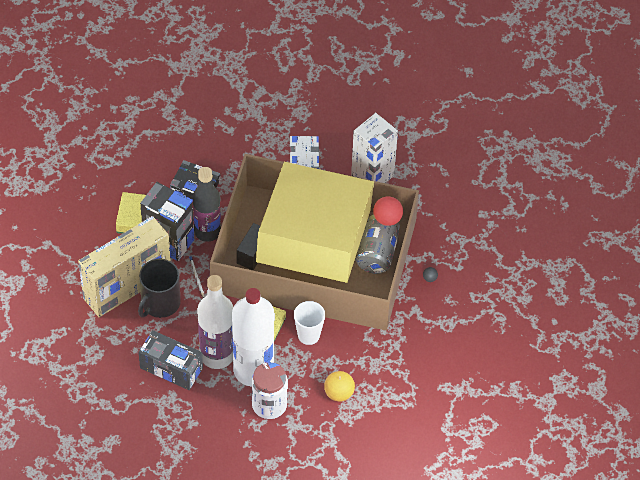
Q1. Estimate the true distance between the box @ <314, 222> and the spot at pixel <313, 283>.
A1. Looks like 0.18 meters.

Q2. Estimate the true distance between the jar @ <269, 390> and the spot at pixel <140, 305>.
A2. Looks like 0.37 meters.

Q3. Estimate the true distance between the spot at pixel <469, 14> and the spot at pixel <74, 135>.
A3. Looks like 1.00 meters.

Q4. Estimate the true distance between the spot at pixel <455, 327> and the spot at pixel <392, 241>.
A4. Looks like 0.24 meters.

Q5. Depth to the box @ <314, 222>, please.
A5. The depth is 4.95 meters.

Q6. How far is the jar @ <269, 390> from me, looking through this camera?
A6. I'd estimate 4.78 meters.

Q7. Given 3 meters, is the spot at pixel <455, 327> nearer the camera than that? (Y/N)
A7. N

